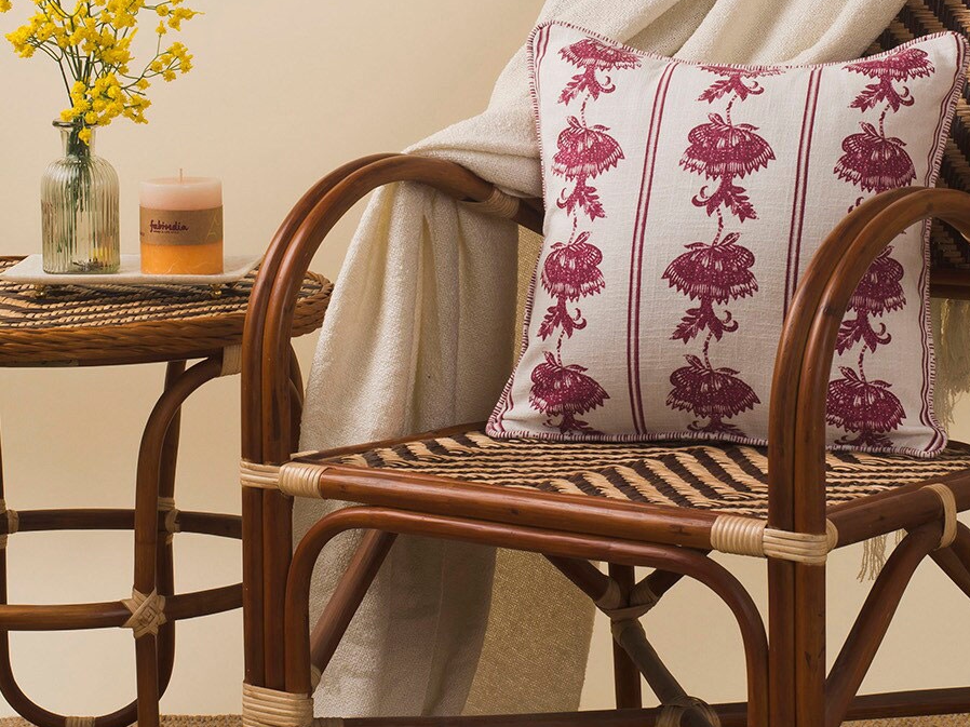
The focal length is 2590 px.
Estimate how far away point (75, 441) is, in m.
3.484
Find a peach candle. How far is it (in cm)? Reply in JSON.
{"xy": [180, 225], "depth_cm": 268.5}
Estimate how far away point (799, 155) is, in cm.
249.8
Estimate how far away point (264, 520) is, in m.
2.443
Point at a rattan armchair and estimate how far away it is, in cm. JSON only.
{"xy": [738, 494], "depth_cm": 229.7}
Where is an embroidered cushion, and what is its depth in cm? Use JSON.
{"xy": [721, 242], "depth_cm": 249.3}
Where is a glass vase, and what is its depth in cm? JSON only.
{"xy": [80, 209], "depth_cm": 271.4}
